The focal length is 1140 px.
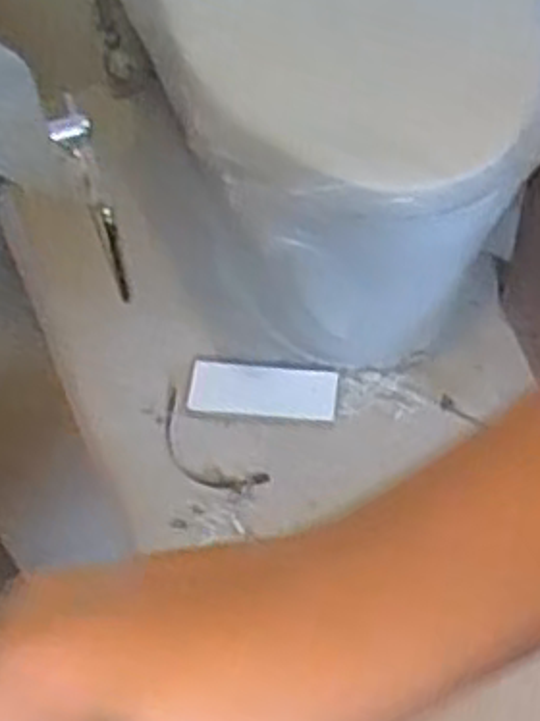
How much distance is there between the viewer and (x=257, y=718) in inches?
9.19

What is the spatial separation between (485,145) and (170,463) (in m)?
0.53

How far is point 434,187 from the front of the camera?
1.06m

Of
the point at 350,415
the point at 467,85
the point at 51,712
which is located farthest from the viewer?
the point at 350,415

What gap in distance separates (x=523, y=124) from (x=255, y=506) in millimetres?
529

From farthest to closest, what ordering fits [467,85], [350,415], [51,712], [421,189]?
1. [350,415]
2. [467,85]
3. [421,189]
4. [51,712]

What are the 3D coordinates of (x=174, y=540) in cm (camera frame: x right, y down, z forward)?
(-11.5, 21.7, 136.0)

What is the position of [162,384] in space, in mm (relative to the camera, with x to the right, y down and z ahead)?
(-135, 32, 1457)

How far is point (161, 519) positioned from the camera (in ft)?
4.47

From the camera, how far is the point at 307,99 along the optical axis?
3.800 feet

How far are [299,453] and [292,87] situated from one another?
0.45 m

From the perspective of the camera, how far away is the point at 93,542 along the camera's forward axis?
1.03 meters

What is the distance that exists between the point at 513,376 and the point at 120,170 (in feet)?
2.50

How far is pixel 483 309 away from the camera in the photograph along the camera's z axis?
1.52 metres

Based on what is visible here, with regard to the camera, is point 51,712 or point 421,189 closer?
point 51,712

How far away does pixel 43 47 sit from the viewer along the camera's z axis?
1.73m

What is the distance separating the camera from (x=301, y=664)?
0.24 meters

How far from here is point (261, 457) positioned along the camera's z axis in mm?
1383

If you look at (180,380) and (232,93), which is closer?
(232,93)

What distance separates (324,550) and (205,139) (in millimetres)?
903

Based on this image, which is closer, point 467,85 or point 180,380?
point 467,85

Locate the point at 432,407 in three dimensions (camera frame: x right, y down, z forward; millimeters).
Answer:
(203, 59, 1411)

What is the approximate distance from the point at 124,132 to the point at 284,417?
662mm
